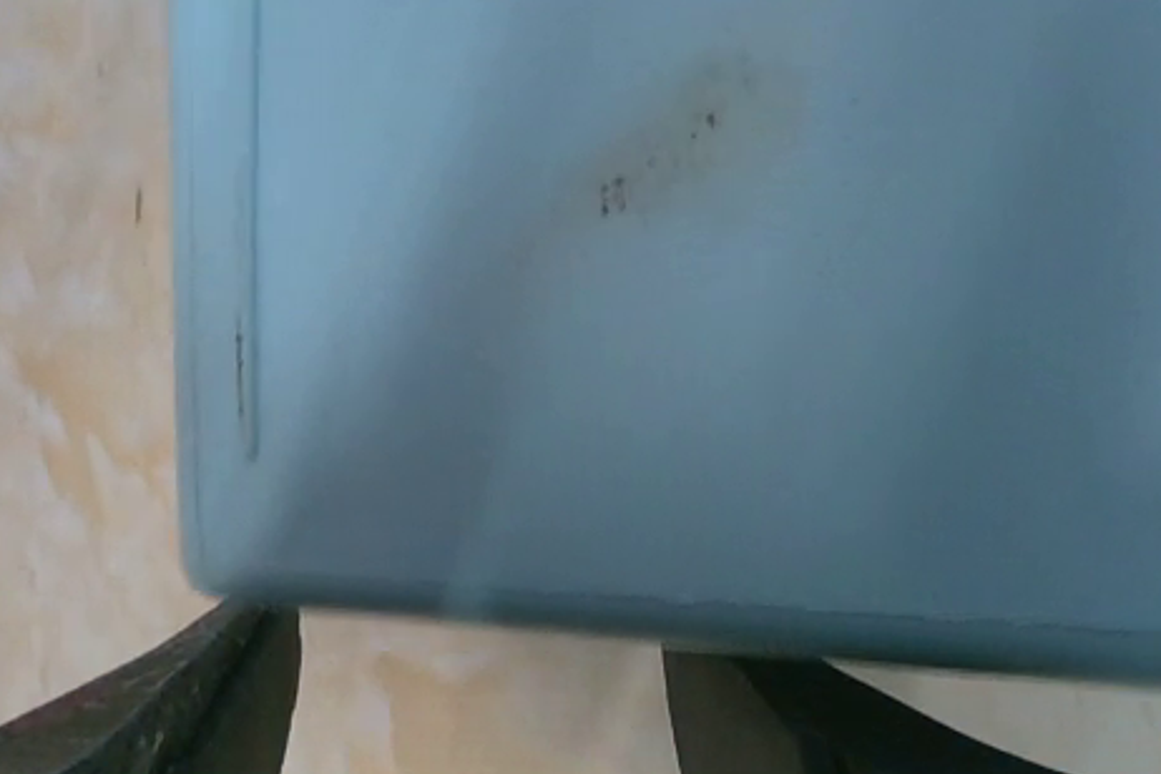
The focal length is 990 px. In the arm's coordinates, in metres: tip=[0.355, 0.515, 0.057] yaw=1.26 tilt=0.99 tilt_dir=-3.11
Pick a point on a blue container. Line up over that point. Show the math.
Blue container: pixel (762, 224)
Going straight down, the gripper lands at: (560, 576)
Offset right in the picture: about 0.052 m
Offset up in the picture: about 0.038 m
Picture right, in the arm's axes = (cos(yaw), sin(yaw)) = (cos(1.26), sin(1.26)) = (0.306, 0.952)
Picture up, in the arm's axes = (-sin(yaw), cos(yaw)) = (-0.952, 0.306)
Move = offset right * picture right + offset up * picture up = 0.052 * (0.306, 0.952) + 0.038 * (-0.952, 0.306) = (-0.020, 0.061) m
Goal = tip + move = (0.355, 0.515) + (-0.020, 0.061) = (0.335, 0.576) m
Length of the move = sqrt((-0.020)^2 + 0.061^2) = 0.064 m
Lined up already (within 0.02 m)? 0.064 >= 0.02, so no
